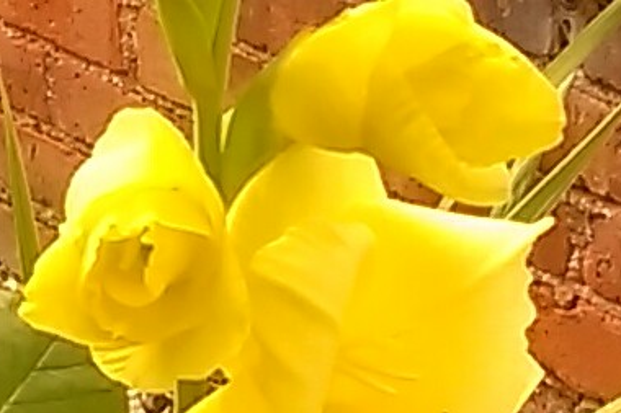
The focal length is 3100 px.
Query: Could you tell me how far apart the yellow gladiolus flower @ [366, 363] and the yellow flower bud @ [141, 260] really are (centimetres)? Roughly is fine.
Result: 7
Query: Estimate how far from the lens the yellow gladiolus flower @ [366, 363] is. (in centimetres) Roughly is fine.
Result: 84
Query: Tell me the distance from the viewpoint to the yellow petal @ [293, 346]. (in centimetres) Roughly is fine.
Result: 82
